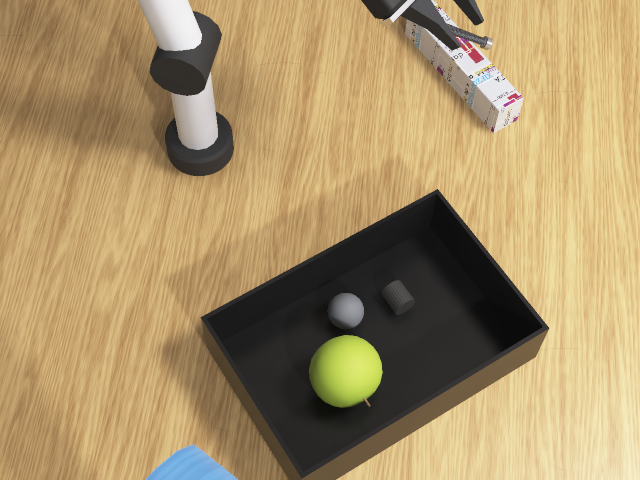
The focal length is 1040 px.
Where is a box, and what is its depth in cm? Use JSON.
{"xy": [470, 75], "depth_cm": 127.6}
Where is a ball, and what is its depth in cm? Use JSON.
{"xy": [345, 311], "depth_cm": 112.3}
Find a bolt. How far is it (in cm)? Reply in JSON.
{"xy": [481, 41], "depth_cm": 100.4}
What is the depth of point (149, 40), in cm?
135.8
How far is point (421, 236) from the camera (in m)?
1.213
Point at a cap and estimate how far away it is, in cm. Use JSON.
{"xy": [398, 297], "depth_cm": 114.5}
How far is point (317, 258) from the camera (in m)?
1.115
